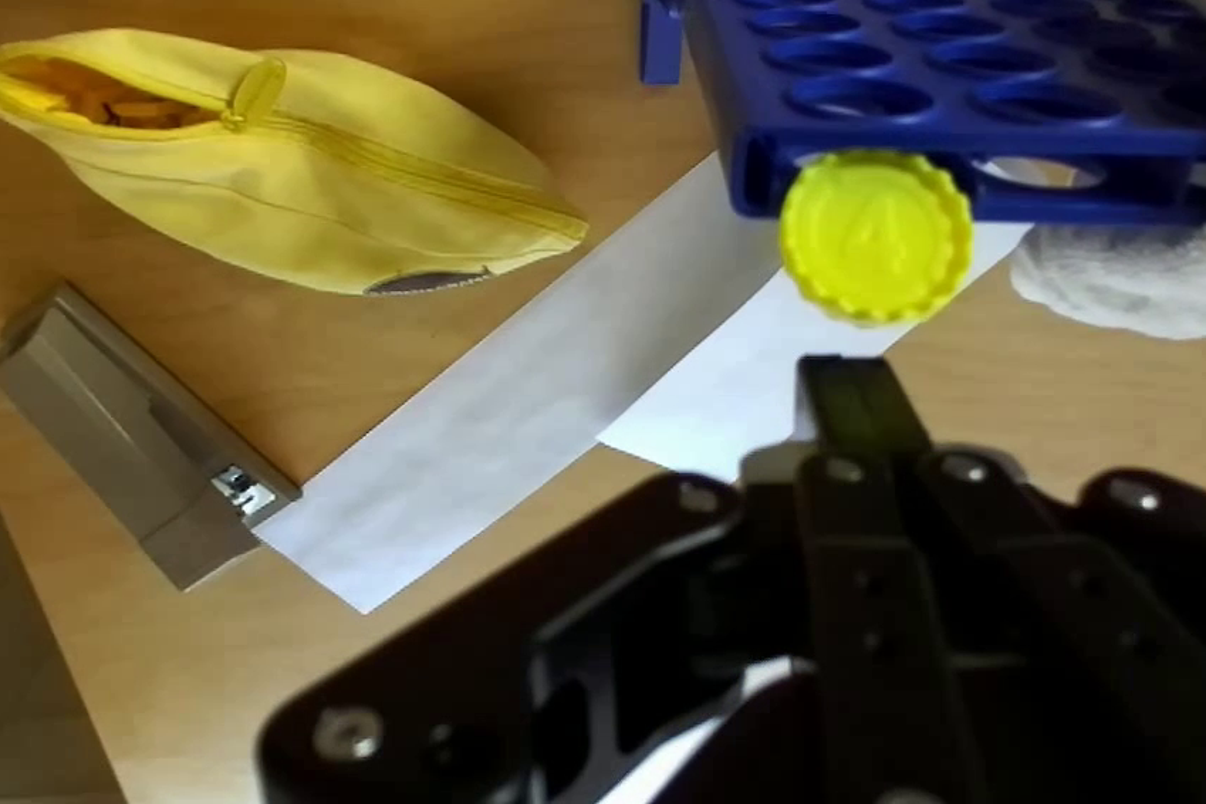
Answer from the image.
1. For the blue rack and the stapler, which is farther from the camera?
The stapler
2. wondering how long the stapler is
~13.4 cm
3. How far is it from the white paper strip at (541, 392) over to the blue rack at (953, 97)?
~30.9 cm
